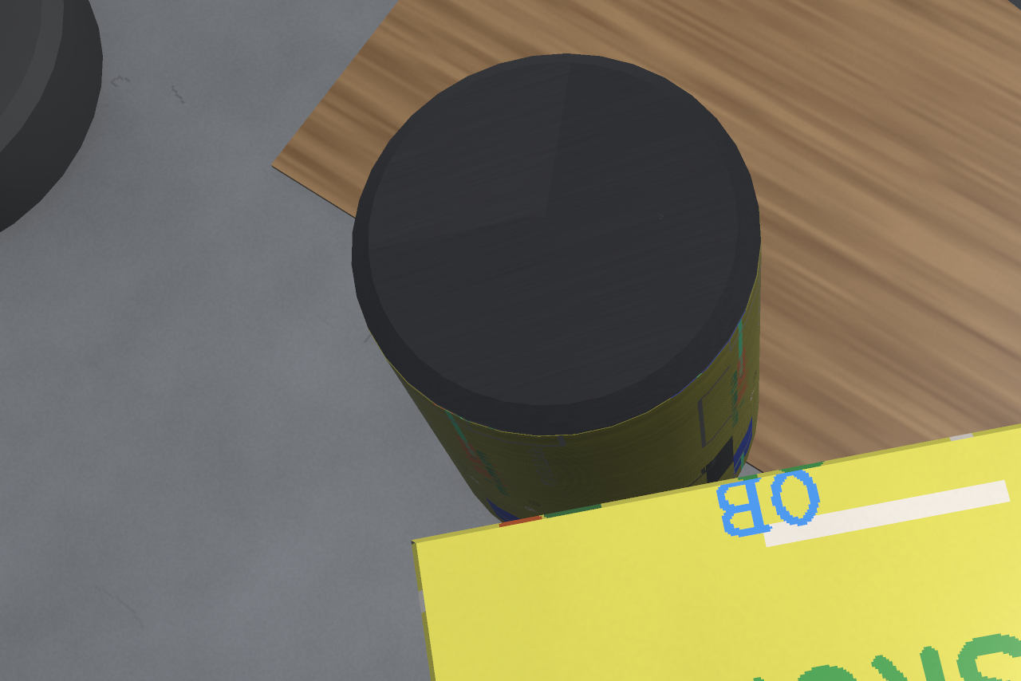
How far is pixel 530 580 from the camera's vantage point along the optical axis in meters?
0.226

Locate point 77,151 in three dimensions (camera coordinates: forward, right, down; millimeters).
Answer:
(435, -114, -50)

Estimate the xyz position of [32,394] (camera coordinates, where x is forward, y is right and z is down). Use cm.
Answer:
(41.8, -12.2, 1.4)

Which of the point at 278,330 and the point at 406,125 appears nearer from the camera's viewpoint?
the point at 406,125

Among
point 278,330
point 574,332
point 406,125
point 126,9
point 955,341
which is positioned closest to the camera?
point 574,332

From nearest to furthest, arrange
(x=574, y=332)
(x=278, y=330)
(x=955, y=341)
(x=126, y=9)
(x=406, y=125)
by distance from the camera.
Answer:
(x=574, y=332) → (x=406, y=125) → (x=955, y=341) → (x=278, y=330) → (x=126, y=9)

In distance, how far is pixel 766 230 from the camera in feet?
1.324

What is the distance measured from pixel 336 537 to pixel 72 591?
66 millimetres

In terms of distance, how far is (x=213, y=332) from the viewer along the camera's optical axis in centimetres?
41.7

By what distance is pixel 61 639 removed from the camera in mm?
396

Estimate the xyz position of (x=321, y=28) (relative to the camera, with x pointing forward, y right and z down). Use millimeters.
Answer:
(442, -51, -84)

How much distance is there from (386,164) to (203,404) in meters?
0.132

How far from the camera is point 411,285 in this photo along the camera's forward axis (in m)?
0.292

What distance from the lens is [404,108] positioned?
429 millimetres

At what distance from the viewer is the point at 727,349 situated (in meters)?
0.289

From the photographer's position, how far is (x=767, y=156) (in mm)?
410

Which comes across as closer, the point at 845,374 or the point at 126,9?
the point at 845,374

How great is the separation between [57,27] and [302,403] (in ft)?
0.374

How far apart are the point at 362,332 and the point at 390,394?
1.8 centimetres

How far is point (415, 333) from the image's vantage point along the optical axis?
28.8cm

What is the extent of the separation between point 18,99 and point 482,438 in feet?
0.588

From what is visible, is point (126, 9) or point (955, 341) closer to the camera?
point (955, 341)

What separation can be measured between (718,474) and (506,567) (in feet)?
0.445
